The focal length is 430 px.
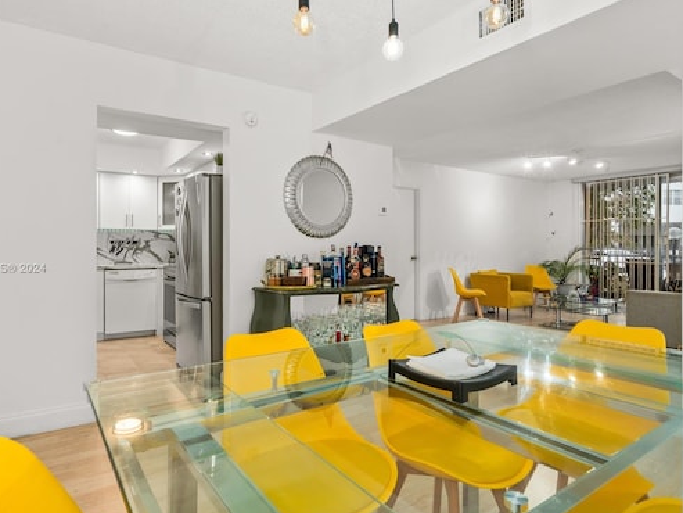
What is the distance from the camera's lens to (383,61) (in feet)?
10.0

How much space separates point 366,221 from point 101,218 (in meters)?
3.60

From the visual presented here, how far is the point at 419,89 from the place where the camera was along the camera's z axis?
284 cm

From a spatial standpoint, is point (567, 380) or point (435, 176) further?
point (435, 176)

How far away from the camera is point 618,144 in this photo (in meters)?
5.94

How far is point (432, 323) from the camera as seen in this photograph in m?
6.88

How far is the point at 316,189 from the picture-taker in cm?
382

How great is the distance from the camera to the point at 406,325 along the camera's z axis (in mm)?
2347

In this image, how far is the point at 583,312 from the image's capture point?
19.4 ft

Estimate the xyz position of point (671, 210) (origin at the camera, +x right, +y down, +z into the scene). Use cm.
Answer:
(545, -76, 758)

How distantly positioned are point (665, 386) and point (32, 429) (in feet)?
10.8

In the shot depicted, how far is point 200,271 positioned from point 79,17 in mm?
1948

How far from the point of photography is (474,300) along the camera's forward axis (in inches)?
277

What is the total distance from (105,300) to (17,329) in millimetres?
2886

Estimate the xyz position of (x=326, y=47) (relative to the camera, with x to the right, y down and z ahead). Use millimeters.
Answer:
(-113, -1414, 2963)

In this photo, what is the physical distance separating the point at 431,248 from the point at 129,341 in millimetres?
4725

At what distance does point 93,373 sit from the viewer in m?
2.75

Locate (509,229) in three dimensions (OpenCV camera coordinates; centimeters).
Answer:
(315, -50, 841)

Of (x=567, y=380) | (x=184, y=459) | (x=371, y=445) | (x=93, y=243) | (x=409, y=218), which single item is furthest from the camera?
(x=409, y=218)

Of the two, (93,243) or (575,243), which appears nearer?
(93,243)

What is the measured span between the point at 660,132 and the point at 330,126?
418 cm

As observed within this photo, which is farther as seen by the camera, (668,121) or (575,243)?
(575,243)

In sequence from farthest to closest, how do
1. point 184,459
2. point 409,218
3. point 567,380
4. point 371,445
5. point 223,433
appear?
1. point 409,218
2. point 567,380
3. point 371,445
4. point 223,433
5. point 184,459
